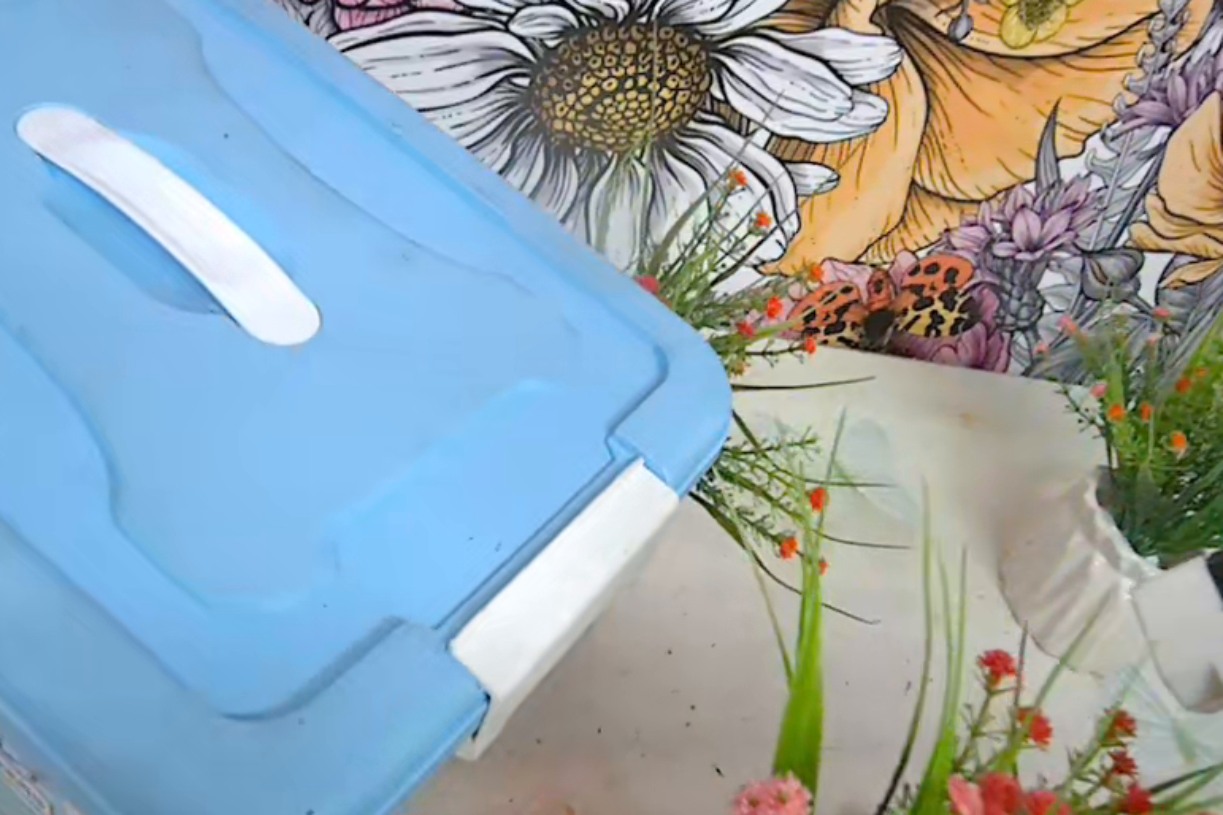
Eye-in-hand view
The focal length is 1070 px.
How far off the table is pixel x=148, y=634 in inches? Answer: 7.0 inches
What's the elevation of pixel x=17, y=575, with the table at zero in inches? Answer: 7.1 inches
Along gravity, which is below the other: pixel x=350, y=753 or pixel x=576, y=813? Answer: pixel x=576, y=813
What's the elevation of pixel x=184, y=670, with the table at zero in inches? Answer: 7.0 inches
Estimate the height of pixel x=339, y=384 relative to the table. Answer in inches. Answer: 7.0 inches
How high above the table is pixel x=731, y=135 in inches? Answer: 4.5 inches
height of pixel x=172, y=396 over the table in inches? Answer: 7.0 inches
